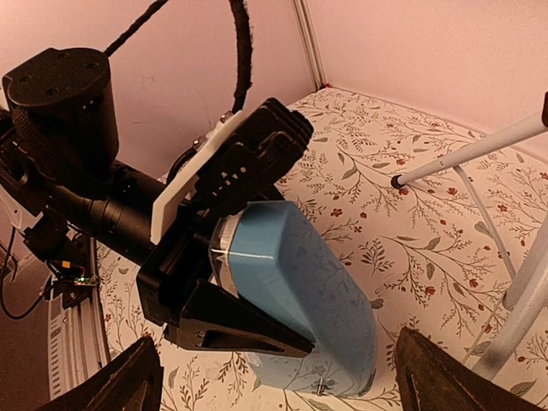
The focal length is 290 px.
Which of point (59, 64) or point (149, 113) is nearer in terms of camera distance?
point (59, 64)

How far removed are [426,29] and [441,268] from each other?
0.449 metres

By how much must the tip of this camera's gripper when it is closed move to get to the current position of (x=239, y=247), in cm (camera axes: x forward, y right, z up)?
(4.2, -1.8, 3.2)

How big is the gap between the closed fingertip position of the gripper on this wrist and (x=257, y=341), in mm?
65

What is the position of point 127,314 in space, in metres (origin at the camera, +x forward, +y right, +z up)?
(0.367, -0.215, -0.162)

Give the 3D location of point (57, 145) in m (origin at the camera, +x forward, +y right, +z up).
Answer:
(0.114, -0.107, 0.029)

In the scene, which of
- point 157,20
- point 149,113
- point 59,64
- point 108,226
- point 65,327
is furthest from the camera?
point 149,113

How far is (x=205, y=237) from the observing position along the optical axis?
0.149m

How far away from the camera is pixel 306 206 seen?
17.14 inches

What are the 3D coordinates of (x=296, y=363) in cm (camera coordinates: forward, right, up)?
(18.9, 1.6, -11.5)

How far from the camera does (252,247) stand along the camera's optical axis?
0.133 metres

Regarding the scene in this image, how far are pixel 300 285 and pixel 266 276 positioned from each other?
21 mm

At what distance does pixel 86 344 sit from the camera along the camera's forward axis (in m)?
0.339

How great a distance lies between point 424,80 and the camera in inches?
20.56

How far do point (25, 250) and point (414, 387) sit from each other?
0.829m

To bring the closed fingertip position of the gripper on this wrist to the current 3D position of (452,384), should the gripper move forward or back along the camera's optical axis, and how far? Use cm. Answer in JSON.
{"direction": "back", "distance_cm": 3.5}

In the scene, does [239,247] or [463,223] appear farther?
[463,223]

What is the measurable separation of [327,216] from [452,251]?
0.179 meters

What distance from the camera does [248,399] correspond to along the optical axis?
247 mm

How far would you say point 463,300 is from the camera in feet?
0.835

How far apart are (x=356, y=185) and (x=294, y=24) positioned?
552 mm

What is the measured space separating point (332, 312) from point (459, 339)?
171mm

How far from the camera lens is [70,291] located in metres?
0.419

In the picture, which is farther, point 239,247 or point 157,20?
point 157,20

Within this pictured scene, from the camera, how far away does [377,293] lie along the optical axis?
0.981 feet

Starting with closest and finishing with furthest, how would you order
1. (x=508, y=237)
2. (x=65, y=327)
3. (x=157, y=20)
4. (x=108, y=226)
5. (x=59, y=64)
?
(x=59, y=64) → (x=108, y=226) → (x=508, y=237) → (x=65, y=327) → (x=157, y=20)

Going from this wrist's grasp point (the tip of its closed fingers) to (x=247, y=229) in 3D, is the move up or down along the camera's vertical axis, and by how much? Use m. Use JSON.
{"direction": "up", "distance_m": 0.040}
